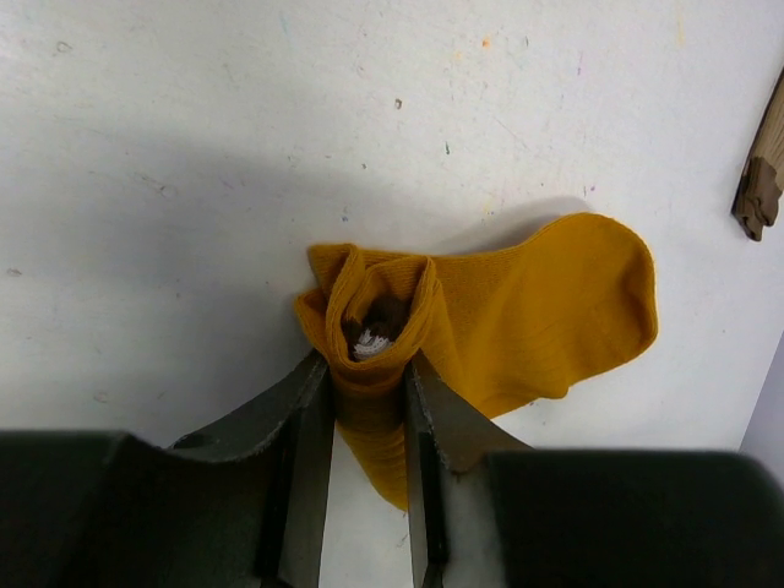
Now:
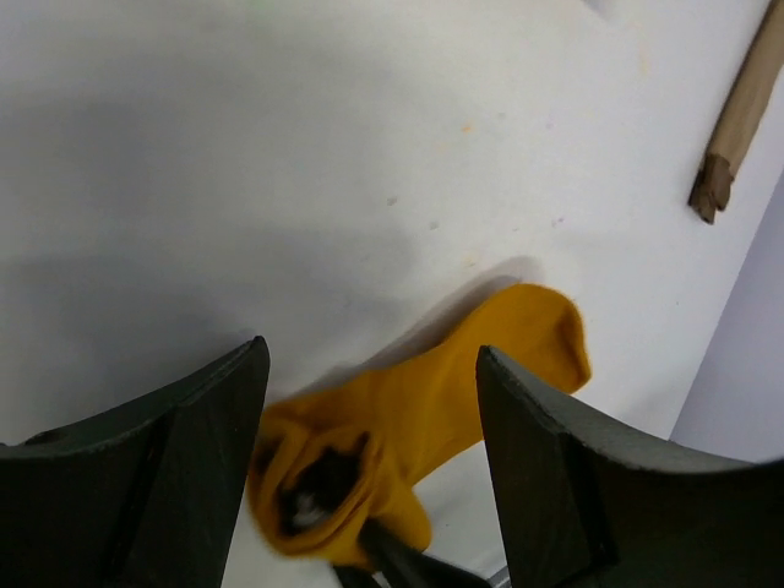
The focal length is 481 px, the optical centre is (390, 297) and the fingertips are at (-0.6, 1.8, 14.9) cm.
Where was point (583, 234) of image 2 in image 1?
[618, 214]
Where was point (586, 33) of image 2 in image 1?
out of view
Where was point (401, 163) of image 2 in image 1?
[413, 59]
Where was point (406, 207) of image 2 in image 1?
[416, 115]
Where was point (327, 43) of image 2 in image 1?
out of view
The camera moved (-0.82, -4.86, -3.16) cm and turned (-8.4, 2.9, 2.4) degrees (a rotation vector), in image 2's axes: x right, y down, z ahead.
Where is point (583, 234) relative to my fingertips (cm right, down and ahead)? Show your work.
Match in image 1: (618, 214)
Lens distortion: small
Corrected for the turn = (618, 214) rotated by (8.4, -2.9, -2.4) degrees = (592, 132)
Disparity in y = 132 - 234 = -102 px
Pixels from centre = 132 - 297 = -165 px
Depth = (focal length * move down - pixels from centre * move ahead) / disparity = (481 * (-4.86) - (-165) * (-3.16)) / (-102) = (-2337.66 - 521.4) / (-102) = -2859.06 / (-102) = 28.0 cm
Right of the camera = (x - centre x) * depth / focal length = (583 - 390) * 28.0 / 481 = 11.2 cm
Down from the camera = (y - centre y) * depth / focal length = (234 - 297) * 28.0 / 481 = -3.7 cm
From the fingertips = (right, down, depth) - fingertips = (11.2, -3.7, 28.0) - (-0.6, 1.8, 14.9) = (11.8, -5.5, 13.1) cm
Is that point where the fingertips would close? no
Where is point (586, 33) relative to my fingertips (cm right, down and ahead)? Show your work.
Match in image 1: out of view, so can't triangulate
Depth by eye ≈ 21.4 cm
Right of the camera ≈ 8.8 cm
Down from the camera ≈ -11.9 cm
From the fingertips = (right, down, depth) - fingertips = (8.8, -11.9, 21.4) - (-0.6, 1.8, 14.9) = (9.4, -13.7, 6.5) cm
Is that point where the fingertips would close? no
